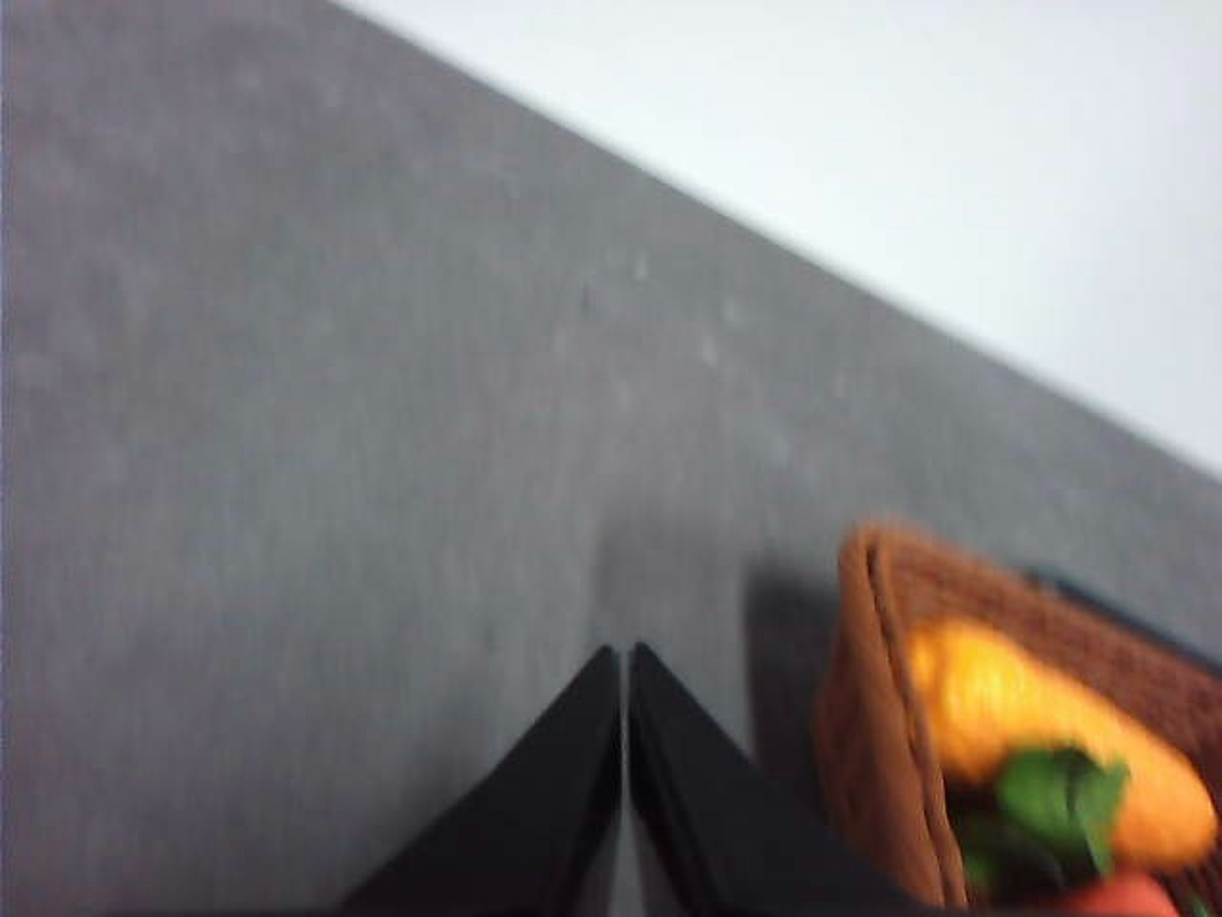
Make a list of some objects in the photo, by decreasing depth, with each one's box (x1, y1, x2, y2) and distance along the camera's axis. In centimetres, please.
1. orange vegetable: [907, 617, 1218, 871], 26.6 cm
2. brown basket: [813, 523, 1222, 913], 21.5 cm

